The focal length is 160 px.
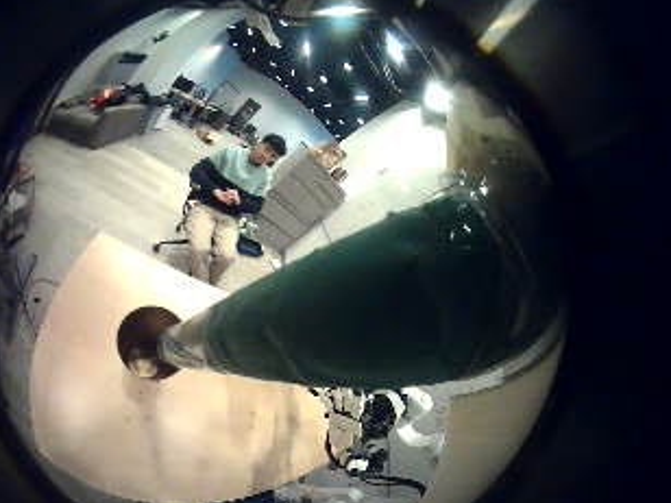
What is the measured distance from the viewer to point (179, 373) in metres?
0.206

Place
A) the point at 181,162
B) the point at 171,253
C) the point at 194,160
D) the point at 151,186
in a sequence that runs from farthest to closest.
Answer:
the point at 194,160 > the point at 181,162 > the point at 151,186 > the point at 171,253

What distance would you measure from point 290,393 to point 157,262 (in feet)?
2.428

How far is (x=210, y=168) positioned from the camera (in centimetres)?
84.1

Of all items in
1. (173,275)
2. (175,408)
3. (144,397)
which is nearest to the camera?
(144,397)

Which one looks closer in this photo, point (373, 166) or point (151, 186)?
point (151, 186)

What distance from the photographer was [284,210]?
2.176m

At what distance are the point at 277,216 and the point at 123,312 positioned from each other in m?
2.166

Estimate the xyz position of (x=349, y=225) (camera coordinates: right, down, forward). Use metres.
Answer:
(0.179, -0.320, 2.107)

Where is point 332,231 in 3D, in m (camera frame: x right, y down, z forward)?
(-0.036, -0.257, 2.219)

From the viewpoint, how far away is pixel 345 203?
2339mm

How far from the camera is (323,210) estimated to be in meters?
2.386

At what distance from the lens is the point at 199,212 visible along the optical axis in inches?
31.90

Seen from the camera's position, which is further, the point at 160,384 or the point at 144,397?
the point at 160,384

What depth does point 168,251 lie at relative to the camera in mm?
871

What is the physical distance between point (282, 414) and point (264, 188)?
1452 mm

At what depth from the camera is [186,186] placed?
58.46 inches

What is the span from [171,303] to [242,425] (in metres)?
0.462

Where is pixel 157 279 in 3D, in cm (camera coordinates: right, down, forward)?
(-52.4, 6.3, 29.0)

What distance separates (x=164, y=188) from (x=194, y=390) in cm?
211.0

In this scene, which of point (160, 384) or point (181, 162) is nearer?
point (160, 384)

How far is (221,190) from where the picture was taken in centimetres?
94.2

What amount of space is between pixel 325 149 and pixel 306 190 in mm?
613
